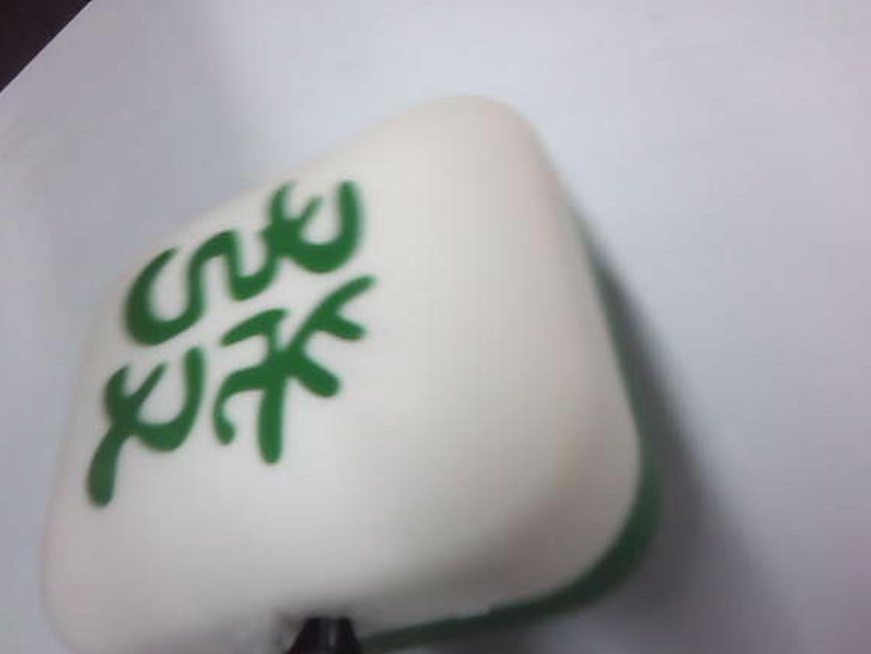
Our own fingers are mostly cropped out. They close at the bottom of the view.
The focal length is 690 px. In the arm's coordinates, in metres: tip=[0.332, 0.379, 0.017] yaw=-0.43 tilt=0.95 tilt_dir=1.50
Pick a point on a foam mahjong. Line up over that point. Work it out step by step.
Foam mahjong: pixel (354, 396)
Going straight down, the gripper lands at: (366, 628)
Offset right in the picture ≈ 0.004 m
Offset up in the picture ≈ 0.033 m
Picture right, in the arm's axes = (cos(yaw), sin(yaw)) = (cos(-0.43), sin(-0.43)) = (0.909, -0.417)
Picture up, in the arm's axes = (-sin(yaw), cos(yaw)) = (0.417, 0.909)
Move = offset right * picture right + offset up * picture up = 0.004 * (0.909, -0.417) + 0.033 * (0.417, 0.909) = (0.017, 0.028) m
New position = tip + move = (0.332, 0.379) + (0.017, 0.028) = (0.349, 0.407) m
Length of the move = sqrt(0.017^2 + 0.028^2) = 0.033 m
Already lined up (within 0.02 m)? 0.033 >= 0.02, so no
